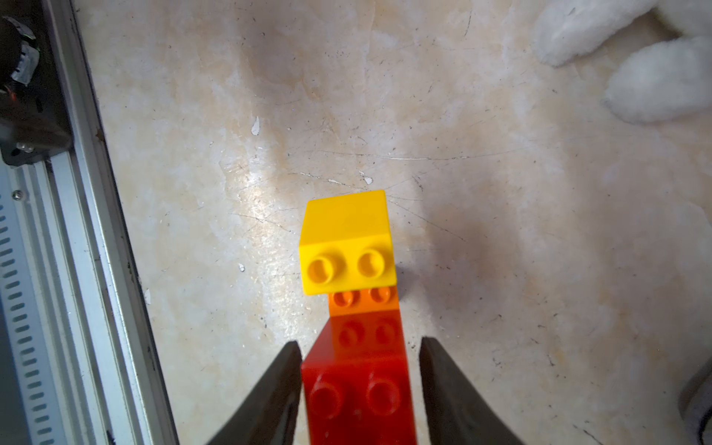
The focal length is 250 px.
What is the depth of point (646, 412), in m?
0.201
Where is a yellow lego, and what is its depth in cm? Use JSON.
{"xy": [345, 241], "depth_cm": 8.1}
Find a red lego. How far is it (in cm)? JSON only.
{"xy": [354, 365], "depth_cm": 6.9}
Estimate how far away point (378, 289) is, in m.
0.090
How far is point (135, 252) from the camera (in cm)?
25.1
